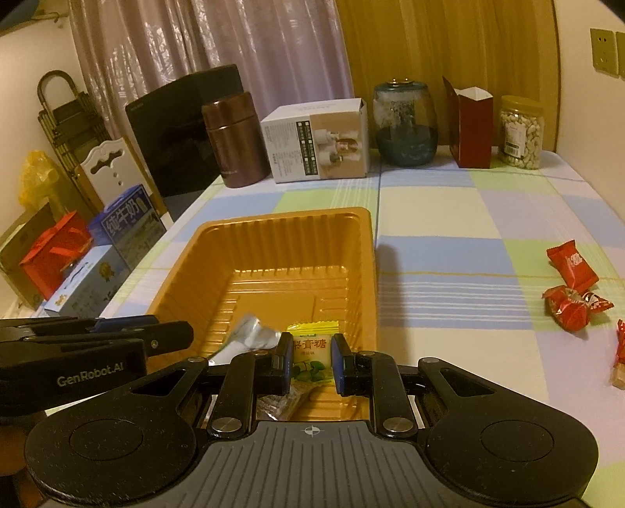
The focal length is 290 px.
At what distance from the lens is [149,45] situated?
1121 mm

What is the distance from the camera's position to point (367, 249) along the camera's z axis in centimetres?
26.6

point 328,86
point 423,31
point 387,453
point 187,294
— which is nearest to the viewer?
point 387,453

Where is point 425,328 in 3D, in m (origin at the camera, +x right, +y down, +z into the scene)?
(0.108, 0.054, 0.256)

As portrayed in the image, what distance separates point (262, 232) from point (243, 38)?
4.621ft

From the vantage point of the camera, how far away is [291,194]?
1.699ft

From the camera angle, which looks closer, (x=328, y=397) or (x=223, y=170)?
(x=328, y=397)

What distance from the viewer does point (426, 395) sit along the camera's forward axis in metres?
0.075

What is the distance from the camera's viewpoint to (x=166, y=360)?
0.245m

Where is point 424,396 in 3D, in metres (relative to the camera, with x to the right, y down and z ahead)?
(0.034, 0.037, 0.077)

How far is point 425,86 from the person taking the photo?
42.2 cm

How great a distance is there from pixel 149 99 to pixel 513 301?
3.256 ft

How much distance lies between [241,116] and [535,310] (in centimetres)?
57.7

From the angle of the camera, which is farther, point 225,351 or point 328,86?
point 328,86

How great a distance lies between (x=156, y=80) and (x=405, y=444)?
1939 millimetres

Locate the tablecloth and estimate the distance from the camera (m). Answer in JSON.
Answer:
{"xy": [449, 219], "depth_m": 0.374}

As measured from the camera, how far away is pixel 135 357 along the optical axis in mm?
114

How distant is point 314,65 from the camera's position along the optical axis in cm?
116.0

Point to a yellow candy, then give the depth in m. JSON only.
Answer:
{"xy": [311, 352], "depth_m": 0.131}
